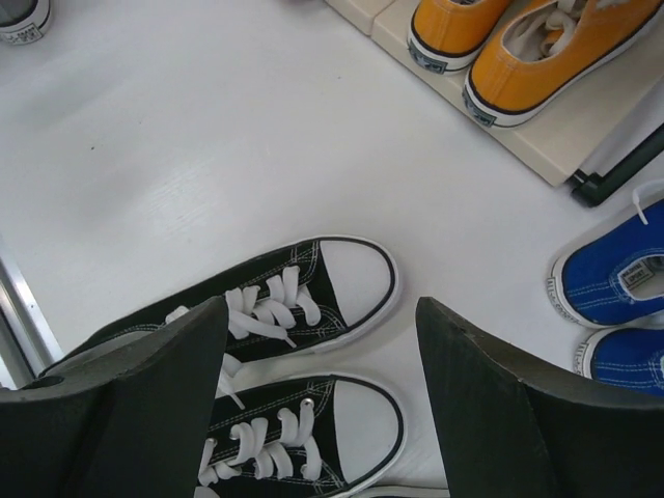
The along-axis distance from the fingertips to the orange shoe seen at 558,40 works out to twenty-four centimetres.
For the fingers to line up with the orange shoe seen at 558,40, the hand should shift eighteen centimetres to the right.
